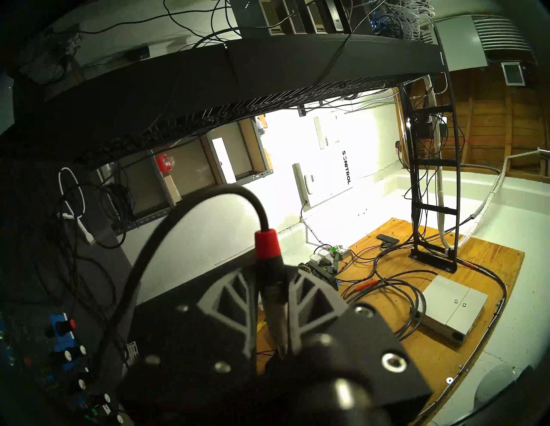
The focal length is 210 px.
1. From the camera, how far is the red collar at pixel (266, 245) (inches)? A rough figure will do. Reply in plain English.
The red collar at pixel (266, 245) lies at roughly 4 inches from the camera.
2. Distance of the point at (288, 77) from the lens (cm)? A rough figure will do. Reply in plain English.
The camera sees the point at (288, 77) at a depth of 50 centimetres.
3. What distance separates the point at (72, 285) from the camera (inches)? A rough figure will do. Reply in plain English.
Seen from the camera, the point at (72, 285) lies at a depth of 9 inches.
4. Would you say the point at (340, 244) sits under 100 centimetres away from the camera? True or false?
False.
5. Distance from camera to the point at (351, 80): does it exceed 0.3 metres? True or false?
True.
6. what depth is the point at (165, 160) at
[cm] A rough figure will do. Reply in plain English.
The depth of the point at (165, 160) is 131 centimetres.
